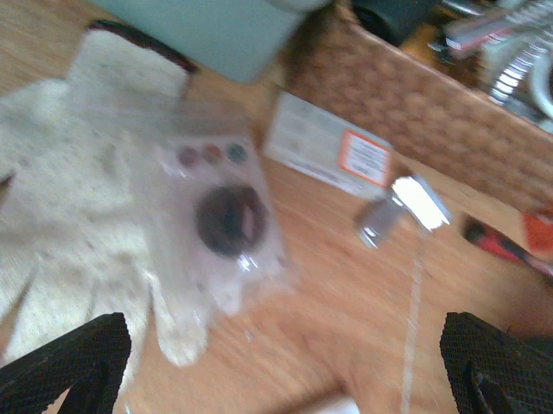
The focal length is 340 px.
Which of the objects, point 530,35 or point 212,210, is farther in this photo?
point 530,35

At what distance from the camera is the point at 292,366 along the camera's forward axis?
21.4 centimetres

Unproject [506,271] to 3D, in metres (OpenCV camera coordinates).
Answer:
(0.208, 0.056, 0.308)

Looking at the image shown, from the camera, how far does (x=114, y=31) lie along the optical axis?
20.9 centimetres

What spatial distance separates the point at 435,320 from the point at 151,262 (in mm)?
217

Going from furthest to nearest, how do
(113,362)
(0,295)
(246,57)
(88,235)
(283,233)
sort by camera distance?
(283,233), (246,57), (88,235), (0,295), (113,362)

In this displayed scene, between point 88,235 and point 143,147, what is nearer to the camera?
point 88,235

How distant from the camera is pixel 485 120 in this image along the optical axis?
0.23 m

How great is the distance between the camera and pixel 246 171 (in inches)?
7.30

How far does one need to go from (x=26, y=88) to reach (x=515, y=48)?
30.4 cm

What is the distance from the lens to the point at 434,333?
0.26 meters

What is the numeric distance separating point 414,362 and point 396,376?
19mm

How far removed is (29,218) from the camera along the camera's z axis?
17.4cm

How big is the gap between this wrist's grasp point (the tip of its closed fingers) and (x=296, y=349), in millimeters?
135

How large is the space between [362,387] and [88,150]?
22.9 cm

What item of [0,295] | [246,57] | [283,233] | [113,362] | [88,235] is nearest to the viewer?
[113,362]

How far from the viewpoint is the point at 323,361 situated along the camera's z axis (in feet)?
0.73

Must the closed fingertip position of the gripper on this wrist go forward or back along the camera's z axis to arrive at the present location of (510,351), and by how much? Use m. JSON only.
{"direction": "back", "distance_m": 0.028}

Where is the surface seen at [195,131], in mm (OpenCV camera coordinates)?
(-59, -54, 228)

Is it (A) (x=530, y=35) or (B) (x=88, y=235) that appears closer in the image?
(B) (x=88, y=235)

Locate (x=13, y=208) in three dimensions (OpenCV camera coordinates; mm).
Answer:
(-139, -2, 172)

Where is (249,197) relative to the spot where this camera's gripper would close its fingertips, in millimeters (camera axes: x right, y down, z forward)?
(-18, -41, 83)

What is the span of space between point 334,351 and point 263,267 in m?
0.09

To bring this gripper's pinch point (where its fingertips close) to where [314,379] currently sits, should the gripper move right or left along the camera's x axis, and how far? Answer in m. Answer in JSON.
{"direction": "right", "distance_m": 0.020}

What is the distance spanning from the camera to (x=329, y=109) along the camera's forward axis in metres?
0.25

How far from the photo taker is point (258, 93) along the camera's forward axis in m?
0.25

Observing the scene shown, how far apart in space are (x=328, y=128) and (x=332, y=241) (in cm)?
8.4
